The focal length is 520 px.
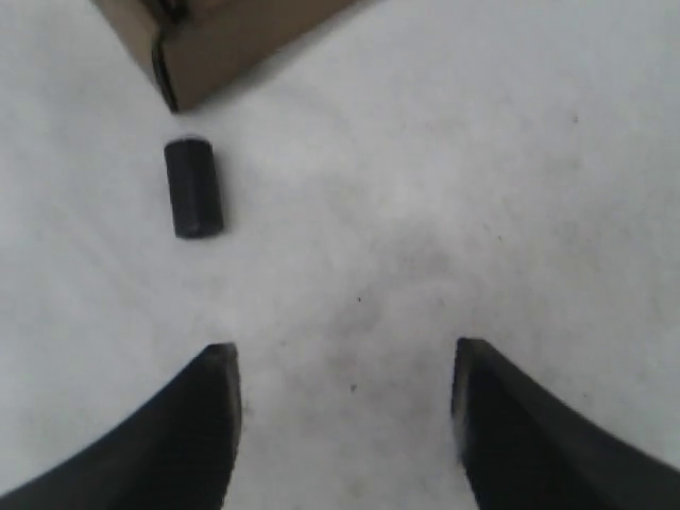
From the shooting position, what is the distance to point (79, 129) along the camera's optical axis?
19.1 centimetres

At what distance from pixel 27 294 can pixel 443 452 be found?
0.519 ft

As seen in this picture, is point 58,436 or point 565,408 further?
point 58,436

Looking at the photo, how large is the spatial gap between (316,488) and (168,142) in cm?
13.6

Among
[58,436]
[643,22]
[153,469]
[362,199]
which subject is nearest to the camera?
[153,469]

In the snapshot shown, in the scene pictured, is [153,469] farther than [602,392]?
No

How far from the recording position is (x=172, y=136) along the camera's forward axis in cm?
19.8

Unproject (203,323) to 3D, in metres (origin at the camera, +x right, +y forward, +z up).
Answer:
(-0.049, 0.188, -0.033)

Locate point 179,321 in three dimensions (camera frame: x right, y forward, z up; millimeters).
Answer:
(-57, 187, -32)

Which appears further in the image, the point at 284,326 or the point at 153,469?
the point at 284,326

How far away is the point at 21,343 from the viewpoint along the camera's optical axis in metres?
0.17

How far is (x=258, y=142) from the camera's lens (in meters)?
0.20

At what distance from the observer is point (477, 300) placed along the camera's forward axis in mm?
213

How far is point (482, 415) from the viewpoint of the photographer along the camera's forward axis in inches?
4.07

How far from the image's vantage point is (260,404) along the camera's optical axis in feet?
0.62

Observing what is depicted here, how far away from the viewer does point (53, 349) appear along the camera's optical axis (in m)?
0.18

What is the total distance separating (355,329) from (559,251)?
0.10 meters

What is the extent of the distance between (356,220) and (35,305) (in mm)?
116

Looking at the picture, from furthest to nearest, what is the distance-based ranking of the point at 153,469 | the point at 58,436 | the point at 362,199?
the point at 362,199, the point at 58,436, the point at 153,469

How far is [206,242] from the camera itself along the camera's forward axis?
19.3cm

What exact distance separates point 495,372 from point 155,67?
0.493ft

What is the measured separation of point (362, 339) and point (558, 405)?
4.61 inches

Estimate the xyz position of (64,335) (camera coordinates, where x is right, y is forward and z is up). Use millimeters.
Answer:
(-93, 178, -35)
